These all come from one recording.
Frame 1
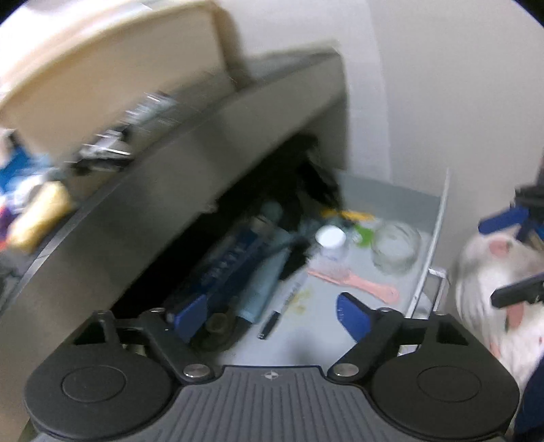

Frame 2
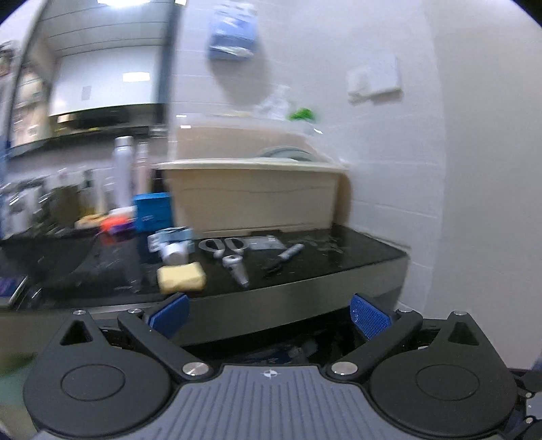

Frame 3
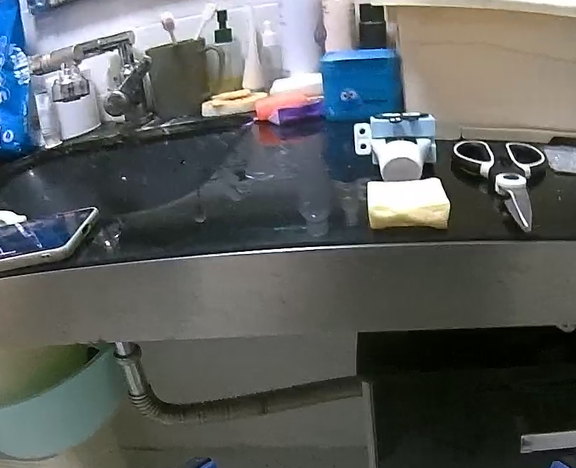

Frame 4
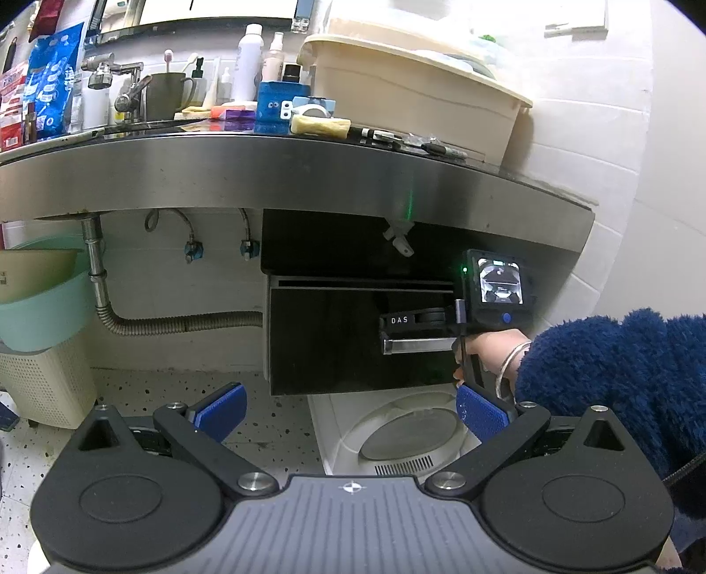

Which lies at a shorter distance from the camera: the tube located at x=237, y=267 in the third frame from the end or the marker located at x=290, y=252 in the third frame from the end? tube
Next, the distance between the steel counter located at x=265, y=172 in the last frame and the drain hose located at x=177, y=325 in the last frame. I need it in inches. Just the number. 20.5
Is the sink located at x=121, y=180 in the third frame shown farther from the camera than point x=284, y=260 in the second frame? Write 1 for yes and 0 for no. 1
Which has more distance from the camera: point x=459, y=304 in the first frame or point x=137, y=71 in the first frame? point x=459, y=304 in the first frame
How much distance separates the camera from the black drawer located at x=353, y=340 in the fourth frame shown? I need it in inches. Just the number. 19.7
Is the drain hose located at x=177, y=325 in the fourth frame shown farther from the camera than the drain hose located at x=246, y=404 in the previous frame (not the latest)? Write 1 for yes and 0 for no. 0
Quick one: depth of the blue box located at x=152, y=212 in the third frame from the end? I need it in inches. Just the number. 20.7
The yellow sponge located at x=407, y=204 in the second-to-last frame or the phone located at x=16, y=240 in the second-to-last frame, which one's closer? yellow sponge
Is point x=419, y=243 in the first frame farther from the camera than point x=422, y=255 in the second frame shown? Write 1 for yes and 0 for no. 0
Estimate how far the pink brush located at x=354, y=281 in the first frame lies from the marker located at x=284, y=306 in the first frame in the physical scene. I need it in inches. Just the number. 4.7
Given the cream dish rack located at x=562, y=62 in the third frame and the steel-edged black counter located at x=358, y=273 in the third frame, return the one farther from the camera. cream dish rack
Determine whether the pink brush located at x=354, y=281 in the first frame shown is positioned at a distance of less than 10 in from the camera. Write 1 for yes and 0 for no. 0
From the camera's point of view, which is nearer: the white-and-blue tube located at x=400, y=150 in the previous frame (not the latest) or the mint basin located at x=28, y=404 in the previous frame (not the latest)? white-and-blue tube
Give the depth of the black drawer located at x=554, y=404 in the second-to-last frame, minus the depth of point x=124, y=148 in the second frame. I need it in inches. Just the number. -5.1
